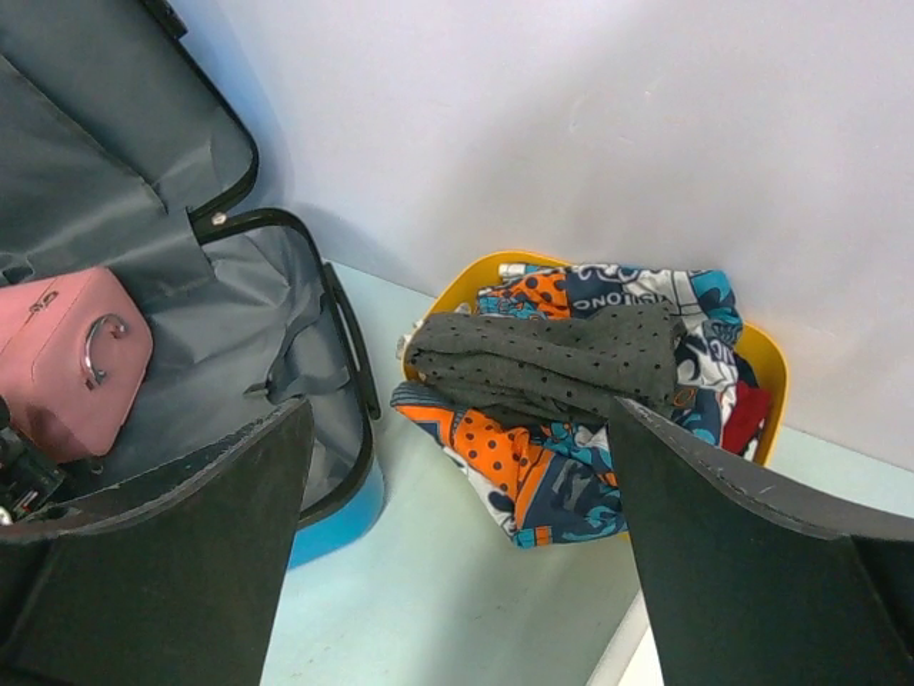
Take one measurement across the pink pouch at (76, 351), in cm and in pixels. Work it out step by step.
True size ≈ 19.2 cm
Edge pixels: (76, 273), (76, 458)
Size in the image = 458 − 273 = 185 px
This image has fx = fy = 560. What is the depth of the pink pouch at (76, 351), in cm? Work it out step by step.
Distance = focal length × true size / size in the image = 560 × 19.2 / 185 = 58.1 cm
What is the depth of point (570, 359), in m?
0.406
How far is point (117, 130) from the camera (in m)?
0.631
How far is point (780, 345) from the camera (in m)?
0.490
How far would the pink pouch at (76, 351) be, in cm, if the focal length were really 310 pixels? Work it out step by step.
Distance = focal length × true size / size in the image = 310 × 19.2 / 185 = 32.2 cm
